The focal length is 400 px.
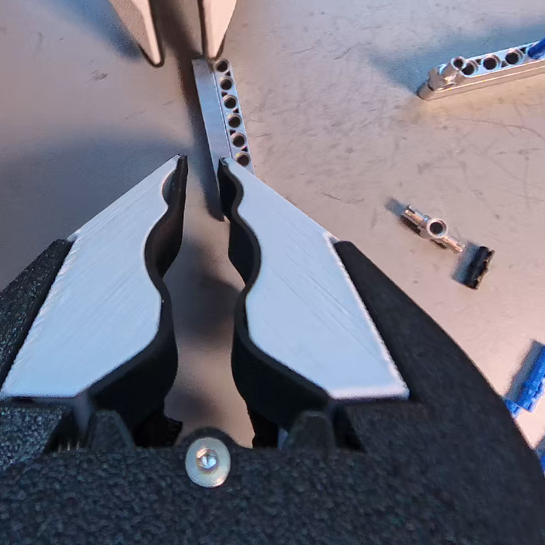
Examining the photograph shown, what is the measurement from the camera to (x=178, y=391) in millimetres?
158

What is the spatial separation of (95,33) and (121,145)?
0.053 metres

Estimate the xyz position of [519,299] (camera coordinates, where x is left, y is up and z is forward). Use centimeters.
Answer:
(-8.8, -0.7, 16.7)

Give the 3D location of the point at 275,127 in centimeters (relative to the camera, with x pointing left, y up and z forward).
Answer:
(-0.1, 6.0, 15.8)

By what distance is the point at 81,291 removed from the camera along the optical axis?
7.9 centimetres

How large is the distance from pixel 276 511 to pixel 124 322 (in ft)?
0.130

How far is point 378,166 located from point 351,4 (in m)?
0.071

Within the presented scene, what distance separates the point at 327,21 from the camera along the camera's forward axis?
15.8 centimetres

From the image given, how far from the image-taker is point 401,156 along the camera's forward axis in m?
0.162

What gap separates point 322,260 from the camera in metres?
0.095

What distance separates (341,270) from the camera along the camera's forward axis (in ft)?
0.304

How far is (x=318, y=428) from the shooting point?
2.57 inches

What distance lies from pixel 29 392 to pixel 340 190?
0.129m

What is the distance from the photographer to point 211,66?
5.92 inches
